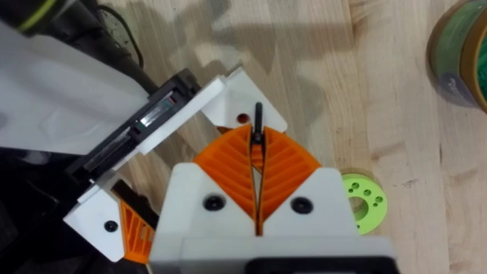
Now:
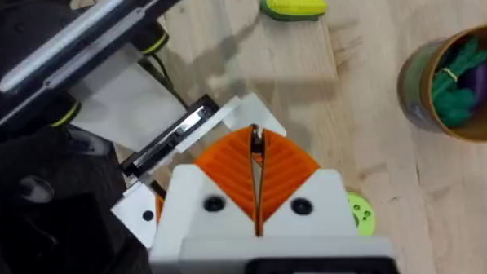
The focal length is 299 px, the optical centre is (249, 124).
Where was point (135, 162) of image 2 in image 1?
[85, 166]
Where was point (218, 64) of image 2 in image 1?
[205, 23]
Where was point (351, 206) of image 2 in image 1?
[361, 193]
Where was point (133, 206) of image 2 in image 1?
[91, 215]
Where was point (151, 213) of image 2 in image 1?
[114, 223]
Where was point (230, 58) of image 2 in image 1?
[220, 15]
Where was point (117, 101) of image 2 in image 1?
[20, 97]
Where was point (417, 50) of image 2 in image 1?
[456, 4]
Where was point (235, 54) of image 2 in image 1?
[226, 10]
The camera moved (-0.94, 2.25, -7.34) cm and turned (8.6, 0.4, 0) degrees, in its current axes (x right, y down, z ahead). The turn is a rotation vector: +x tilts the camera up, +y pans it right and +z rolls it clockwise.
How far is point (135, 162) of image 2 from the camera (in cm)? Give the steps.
In image 1: (85, 166)
Lens distortion: small
Without the rotation = (85, 166) rotated by (-8.6, -0.4, 0) degrees = (77, 213)
Shift in x = 77 − 135 = -58 px
Pixels from centre = 77 − 249 = -172 px
Depth = (focal length × move right − pixels from centre × move ahead) / shift = (299 × (-0.94) − (-172) × (-7.34)) / (-58) = (-281.06 − 1262.48) / (-58) = -1543.54 / (-58) = 26.6 cm
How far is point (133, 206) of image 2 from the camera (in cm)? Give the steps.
In image 1: (91, 215)
Lens distortion: small
Without the rotation = (91, 215) rotated by (-8.6, -0.4, 0) degrees = (79, 267)
Shift in y = 267 − 206 = 61 px
Pixels from centre = 267 − 124 = 143 px
Depth = (focal length × move down − pixels from centre × move ahead) / shift = (299 × 2.25 − 143 × (-7.34)) / 61 = (672.75 − (-1049.62)) / 61 = 1722.37 / 61 = 28.2 cm
